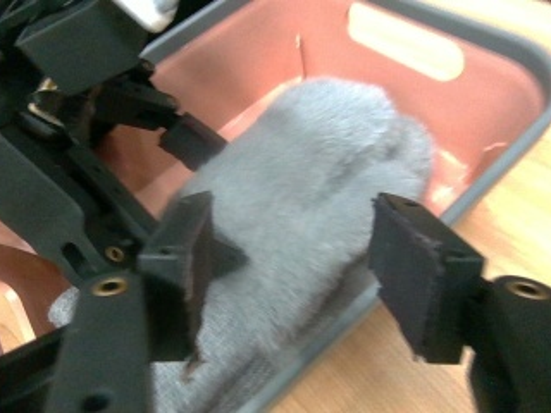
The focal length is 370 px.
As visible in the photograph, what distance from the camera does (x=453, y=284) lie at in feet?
0.25

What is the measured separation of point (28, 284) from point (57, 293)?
0.02 meters

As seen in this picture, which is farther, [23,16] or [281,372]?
[281,372]

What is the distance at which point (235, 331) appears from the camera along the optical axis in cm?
15.5

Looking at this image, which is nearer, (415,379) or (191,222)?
(191,222)

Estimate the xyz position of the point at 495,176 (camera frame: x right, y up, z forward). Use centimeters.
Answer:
(8.2, 1.1, 14.3)

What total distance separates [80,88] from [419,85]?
0.636 ft

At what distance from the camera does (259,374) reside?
15.5 centimetres

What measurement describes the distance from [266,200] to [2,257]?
148mm

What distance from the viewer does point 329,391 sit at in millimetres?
193

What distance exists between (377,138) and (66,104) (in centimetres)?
14.5

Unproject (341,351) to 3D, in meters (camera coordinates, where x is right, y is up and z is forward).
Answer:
(0.035, -0.078, 0.201)

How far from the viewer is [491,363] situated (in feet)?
0.22

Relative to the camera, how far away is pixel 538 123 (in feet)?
0.49

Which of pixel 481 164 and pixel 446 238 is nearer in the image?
pixel 446 238

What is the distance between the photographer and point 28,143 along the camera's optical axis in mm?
109

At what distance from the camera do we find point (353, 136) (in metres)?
0.20
